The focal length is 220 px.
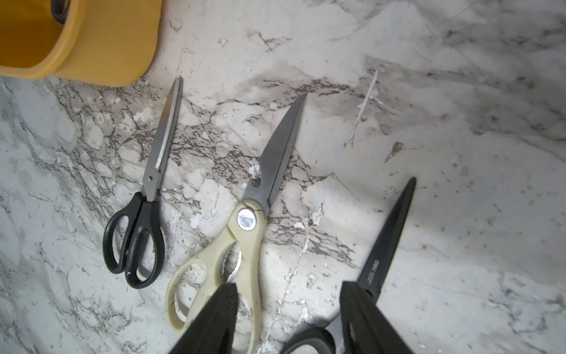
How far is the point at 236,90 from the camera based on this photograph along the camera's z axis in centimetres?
16.0

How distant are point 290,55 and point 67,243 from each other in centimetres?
27.7

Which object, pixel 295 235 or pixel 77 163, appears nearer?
pixel 295 235

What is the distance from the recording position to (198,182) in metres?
0.176

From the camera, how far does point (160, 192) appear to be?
18.8cm

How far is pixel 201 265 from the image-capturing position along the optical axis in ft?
0.592

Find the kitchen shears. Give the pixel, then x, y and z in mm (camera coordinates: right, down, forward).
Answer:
(248,221), at (-23, 27, 151)

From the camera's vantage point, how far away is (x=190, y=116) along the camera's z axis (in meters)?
0.174

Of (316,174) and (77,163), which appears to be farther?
(77,163)

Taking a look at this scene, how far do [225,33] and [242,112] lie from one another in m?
0.055

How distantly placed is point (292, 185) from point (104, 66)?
5.99 inches

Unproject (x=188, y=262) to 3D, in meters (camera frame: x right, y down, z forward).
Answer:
(-0.072, 0.060, 0.172)

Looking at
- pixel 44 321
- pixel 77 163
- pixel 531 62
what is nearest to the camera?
pixel 531 62

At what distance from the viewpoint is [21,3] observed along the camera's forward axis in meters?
0.172

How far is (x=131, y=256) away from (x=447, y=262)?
0.228 metres

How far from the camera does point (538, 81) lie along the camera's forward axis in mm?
110

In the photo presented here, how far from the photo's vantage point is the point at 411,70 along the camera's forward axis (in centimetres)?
12.6

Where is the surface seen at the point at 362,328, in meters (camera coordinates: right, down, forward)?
(0.025, 0.045, 0.073)
